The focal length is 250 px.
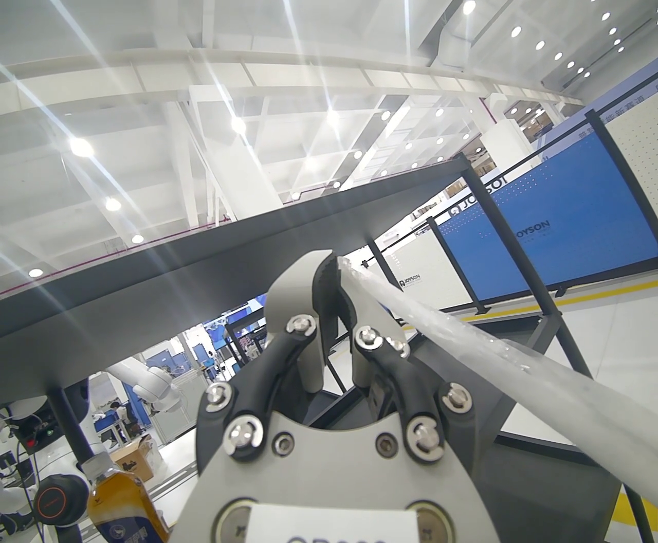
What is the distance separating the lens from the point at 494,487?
1.732 feet

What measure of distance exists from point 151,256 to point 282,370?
0.602 ft

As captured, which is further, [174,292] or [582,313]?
[582,313]

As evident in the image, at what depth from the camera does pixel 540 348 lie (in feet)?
1.247

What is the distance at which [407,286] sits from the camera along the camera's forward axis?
321.6cm

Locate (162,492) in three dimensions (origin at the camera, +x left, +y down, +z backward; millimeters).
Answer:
(764, 971, -994)

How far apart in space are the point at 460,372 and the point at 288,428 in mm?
475

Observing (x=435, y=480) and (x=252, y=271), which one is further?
(x=252, y=271)

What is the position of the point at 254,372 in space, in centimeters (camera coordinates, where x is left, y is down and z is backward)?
(2.5, 3.1, -7.4)

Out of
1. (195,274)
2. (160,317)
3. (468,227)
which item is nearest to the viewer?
(195,274)

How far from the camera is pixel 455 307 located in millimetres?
2779

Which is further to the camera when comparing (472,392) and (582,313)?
(582,313)

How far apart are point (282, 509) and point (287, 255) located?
31.0cm

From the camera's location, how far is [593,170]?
4.935ft

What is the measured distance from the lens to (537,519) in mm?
410

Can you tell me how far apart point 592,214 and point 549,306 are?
1.901 metres

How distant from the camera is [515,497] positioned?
477 millimetres

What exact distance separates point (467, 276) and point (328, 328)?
2794 millimetres

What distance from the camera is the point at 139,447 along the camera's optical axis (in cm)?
114.3

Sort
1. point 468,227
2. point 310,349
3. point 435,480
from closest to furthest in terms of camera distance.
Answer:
point 435,480, point 310,349, point 468,227

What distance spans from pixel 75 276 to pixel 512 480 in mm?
839

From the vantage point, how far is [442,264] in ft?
8.866

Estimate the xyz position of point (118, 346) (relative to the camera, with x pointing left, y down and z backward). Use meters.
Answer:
(0.287, 0.098, -0.309)
